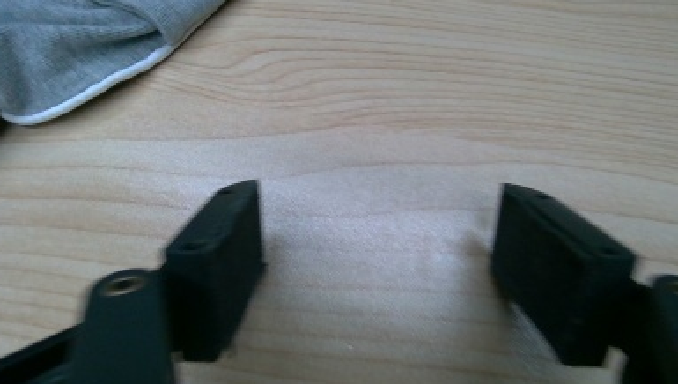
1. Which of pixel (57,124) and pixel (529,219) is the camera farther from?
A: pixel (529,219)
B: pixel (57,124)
B
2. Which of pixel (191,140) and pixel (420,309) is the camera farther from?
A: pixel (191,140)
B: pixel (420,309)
A
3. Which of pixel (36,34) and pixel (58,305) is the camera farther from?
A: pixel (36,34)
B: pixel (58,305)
A
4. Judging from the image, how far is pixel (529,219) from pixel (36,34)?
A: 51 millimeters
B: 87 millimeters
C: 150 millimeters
C
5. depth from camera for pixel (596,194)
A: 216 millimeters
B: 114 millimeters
B
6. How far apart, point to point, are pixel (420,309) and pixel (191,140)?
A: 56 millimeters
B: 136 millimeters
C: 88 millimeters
C
